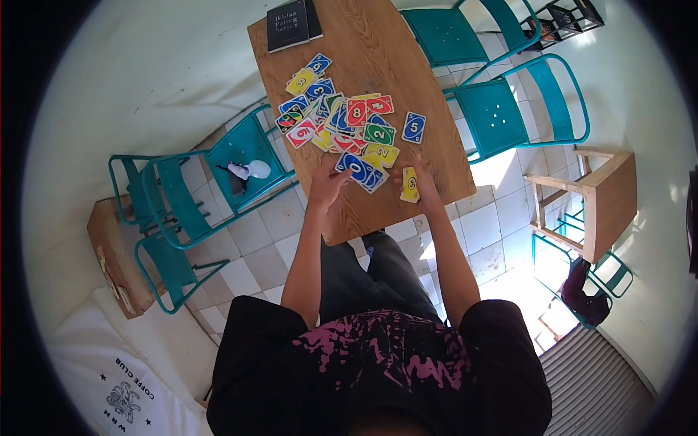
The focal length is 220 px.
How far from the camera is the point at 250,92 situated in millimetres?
976

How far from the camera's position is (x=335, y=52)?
1.694ft

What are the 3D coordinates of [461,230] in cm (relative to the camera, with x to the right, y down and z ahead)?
(64.6, 6.1, 135.9)

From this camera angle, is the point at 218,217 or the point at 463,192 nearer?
the point at 463,192

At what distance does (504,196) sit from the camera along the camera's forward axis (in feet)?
4.294

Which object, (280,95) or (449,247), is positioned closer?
(449,247)

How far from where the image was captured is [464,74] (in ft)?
3.563

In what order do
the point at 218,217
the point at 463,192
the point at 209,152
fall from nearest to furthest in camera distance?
the point at 463,192
the point at 209,152
the point at 218,217

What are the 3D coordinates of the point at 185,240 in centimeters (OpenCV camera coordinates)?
(-65.2, 7.0, 62.9)

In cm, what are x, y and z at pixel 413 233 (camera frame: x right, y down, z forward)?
(33.4, 8.4, 145.8)

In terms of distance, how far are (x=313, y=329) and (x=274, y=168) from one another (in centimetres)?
71.4

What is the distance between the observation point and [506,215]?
52.68 inches

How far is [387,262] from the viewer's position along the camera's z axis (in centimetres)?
78.2

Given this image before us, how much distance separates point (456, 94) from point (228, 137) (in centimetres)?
99.7

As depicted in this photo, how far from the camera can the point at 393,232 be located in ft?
4.942

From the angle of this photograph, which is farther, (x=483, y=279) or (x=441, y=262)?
(x=483, y=279)

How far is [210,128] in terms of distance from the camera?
1045 millimetres

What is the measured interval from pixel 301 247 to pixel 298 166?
0.269 metres

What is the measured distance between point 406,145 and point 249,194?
0.684 m

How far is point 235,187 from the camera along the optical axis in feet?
2.735

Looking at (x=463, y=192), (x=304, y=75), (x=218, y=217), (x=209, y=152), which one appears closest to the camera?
(x=304, y=75)

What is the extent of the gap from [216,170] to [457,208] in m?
1.374

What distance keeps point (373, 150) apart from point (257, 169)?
0.480 metres
